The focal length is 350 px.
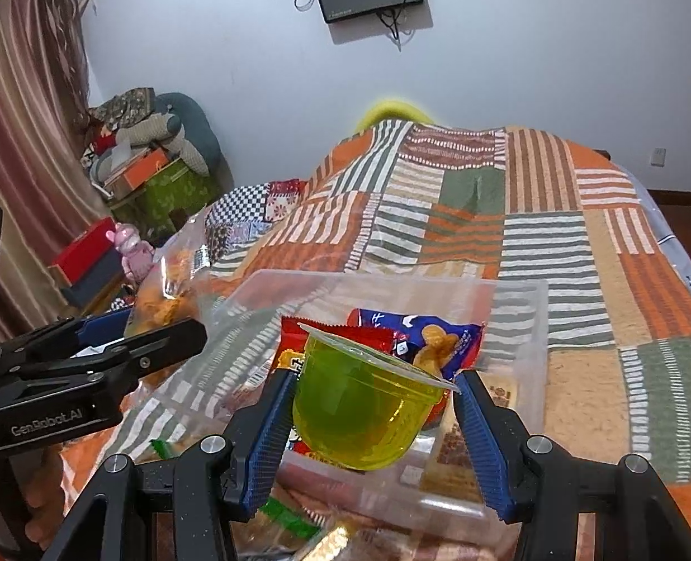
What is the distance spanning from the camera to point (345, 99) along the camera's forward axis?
1.367 meters

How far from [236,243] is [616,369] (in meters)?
0.970

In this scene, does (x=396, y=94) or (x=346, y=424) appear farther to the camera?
(x=396, y=94)

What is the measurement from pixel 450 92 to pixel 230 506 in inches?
58.92

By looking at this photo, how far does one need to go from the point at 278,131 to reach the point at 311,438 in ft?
5.438

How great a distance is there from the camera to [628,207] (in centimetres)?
36.9

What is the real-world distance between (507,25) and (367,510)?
1.505 m

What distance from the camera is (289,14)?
3.751ft

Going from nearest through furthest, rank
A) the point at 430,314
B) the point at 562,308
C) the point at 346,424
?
the point at 346,424, the point at 430,314, the point at 562,308

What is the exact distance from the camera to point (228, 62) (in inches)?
52.90

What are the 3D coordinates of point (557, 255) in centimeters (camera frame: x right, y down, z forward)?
(26.2, -3.4, 37.3)

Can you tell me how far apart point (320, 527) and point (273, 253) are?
41.3 cm

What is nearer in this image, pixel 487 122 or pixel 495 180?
pixel 495 180

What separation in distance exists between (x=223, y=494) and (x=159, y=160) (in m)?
1.732

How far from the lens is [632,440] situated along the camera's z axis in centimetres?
13.9

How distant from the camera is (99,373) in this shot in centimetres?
10.1

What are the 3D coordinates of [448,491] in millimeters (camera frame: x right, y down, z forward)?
(45, 95, 130)

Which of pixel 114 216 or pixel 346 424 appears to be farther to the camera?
pixel 114 216

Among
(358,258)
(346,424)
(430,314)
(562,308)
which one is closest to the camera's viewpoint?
(346,424)

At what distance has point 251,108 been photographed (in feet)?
4.856

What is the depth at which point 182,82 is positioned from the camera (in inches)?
56.88

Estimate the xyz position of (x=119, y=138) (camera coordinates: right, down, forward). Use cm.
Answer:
(-120.2, -74.9, 142.4)

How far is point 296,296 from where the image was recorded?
31.1 centimetres
